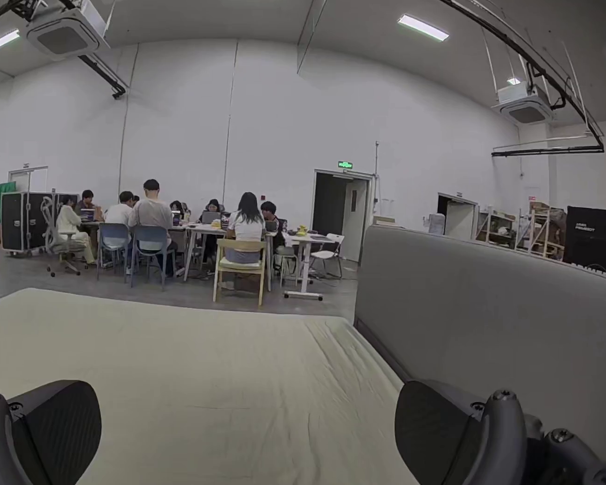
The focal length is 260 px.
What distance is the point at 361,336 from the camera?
1191 millimetres

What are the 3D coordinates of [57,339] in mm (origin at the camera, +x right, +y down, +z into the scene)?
(-916, 367, 657)

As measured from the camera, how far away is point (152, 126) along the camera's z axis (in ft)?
16.880

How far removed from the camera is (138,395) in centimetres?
54.7

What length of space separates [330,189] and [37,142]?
27.164ft

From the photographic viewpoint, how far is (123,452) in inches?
13.75

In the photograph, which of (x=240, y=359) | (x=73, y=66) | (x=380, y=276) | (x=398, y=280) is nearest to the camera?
(x=240, y=359)

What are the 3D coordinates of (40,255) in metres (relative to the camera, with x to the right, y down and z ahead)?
(-5.235, 0.160, 3.505)

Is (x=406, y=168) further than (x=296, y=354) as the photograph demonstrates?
Yes

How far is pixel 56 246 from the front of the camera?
2.580 m

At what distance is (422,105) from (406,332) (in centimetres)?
780.8

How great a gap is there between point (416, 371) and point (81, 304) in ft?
5.081

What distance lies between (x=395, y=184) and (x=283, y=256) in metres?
4.078

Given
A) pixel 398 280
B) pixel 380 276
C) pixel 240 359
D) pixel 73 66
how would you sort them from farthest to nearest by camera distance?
pixel 73 66 > pixel 380 276 > pixel 398 280 > pixel 240 359

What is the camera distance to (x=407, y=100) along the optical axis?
651.2 centimetres

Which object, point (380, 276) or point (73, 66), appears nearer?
point (380, 276)

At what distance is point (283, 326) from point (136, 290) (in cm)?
240.2

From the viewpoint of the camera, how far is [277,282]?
4102 mm

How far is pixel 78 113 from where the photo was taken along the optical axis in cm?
457.4

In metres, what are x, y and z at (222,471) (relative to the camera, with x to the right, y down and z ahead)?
(-0.139, 0.471, 0.389)

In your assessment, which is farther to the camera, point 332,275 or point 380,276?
point 332,275

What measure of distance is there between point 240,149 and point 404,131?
4.369 m

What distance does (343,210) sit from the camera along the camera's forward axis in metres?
7.323
